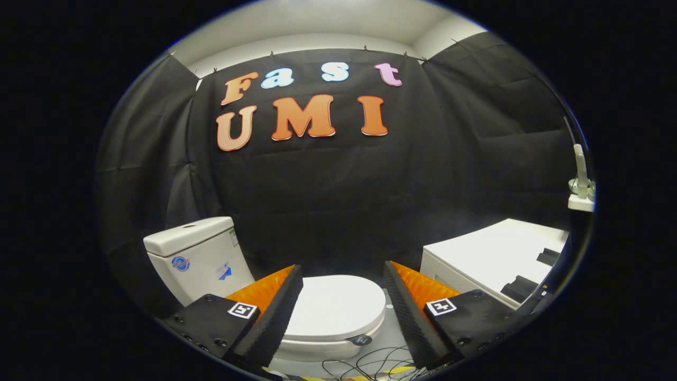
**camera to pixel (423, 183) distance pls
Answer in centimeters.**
About 108.5 cm

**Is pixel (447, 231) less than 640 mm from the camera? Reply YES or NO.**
NO

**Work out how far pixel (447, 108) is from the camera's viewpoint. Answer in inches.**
About 39.0 in

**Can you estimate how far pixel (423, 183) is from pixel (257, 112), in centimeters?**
About 126.6 cm

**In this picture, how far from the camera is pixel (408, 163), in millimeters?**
About 1082 mm

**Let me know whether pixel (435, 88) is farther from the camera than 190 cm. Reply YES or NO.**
NO

